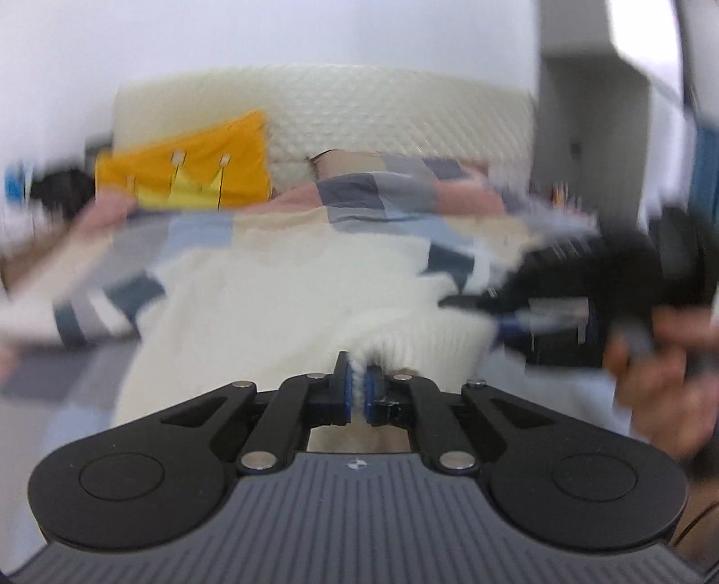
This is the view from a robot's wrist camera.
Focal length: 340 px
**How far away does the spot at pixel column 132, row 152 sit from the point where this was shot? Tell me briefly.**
Depth: 90 centimeters.

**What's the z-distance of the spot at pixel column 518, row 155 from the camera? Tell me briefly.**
133 centimeters or so.

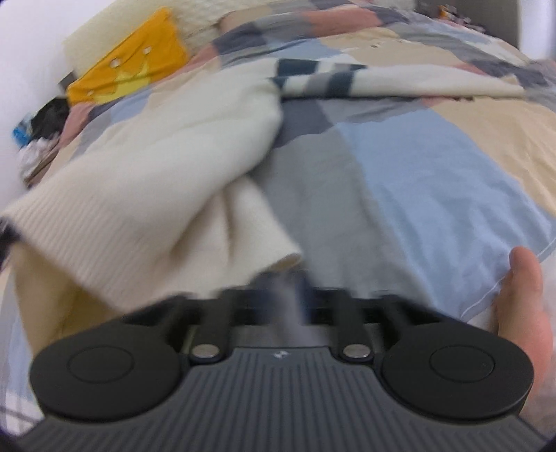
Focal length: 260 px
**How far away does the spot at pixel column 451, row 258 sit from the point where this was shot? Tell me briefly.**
Depth: 15 centimeters.

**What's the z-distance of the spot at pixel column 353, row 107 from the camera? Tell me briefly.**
33 centimeters or so.

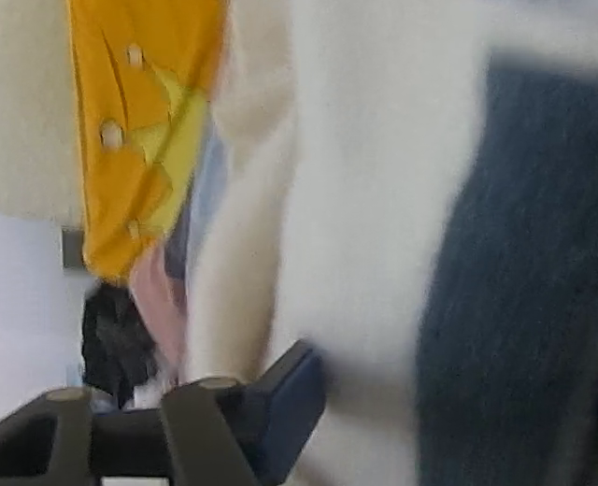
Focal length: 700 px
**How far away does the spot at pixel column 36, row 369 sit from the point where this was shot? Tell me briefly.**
Depth: 180 centimeters.

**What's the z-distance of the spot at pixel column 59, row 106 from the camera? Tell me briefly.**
132 centimeters or so.

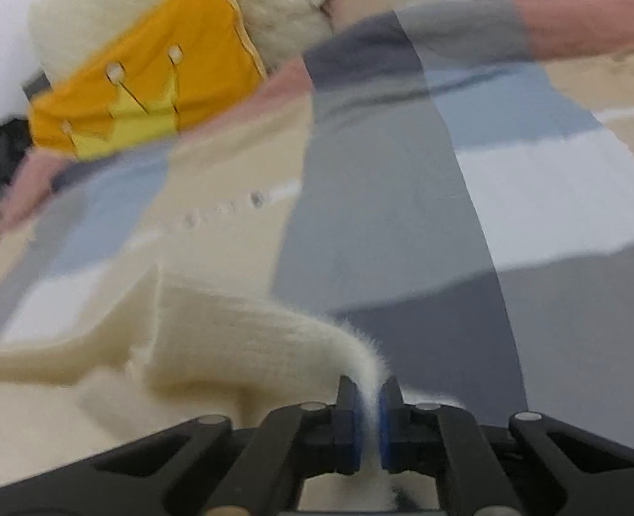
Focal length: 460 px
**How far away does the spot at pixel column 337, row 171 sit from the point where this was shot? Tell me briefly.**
Depth: 48 centimeters.

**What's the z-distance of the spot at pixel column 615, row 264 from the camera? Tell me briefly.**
25 centimeters or so.

